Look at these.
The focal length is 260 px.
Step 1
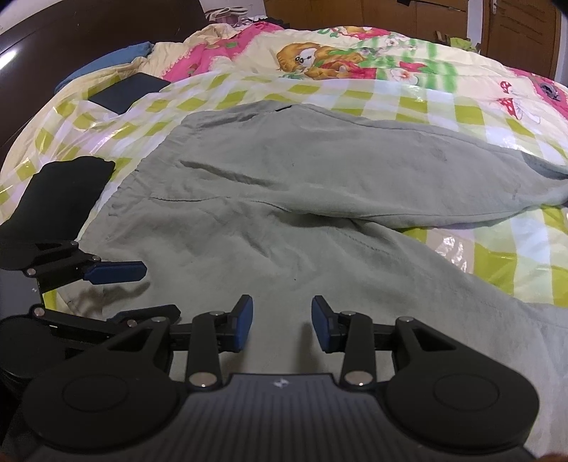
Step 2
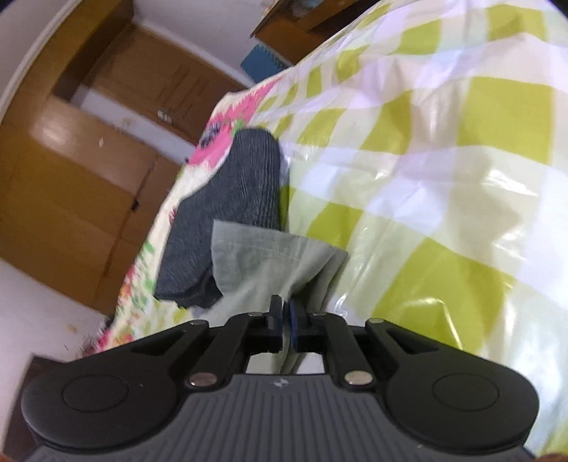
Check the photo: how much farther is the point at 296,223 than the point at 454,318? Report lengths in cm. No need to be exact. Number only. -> 16
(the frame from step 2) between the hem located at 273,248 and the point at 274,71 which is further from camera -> point at 274,71
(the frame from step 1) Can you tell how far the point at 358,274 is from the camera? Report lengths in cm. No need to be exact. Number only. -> 21
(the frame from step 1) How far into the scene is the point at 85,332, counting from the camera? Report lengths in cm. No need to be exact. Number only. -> 11
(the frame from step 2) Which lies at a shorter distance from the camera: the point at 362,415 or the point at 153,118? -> point at 362,415
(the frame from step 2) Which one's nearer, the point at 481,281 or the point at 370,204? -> point at 481,281
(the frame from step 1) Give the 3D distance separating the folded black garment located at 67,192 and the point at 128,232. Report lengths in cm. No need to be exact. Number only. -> 20
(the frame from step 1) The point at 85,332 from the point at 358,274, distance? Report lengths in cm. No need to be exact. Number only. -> 20
